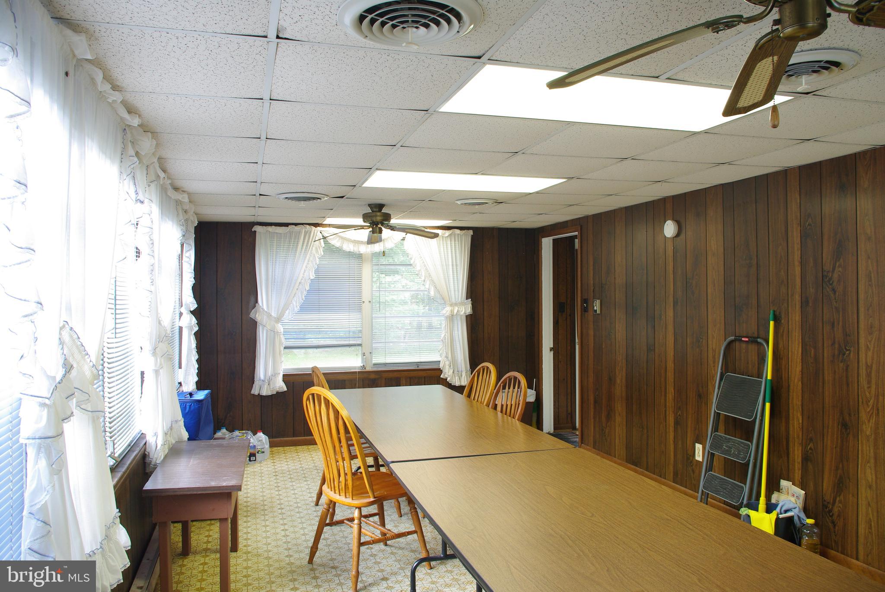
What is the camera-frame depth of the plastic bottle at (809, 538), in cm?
348.7
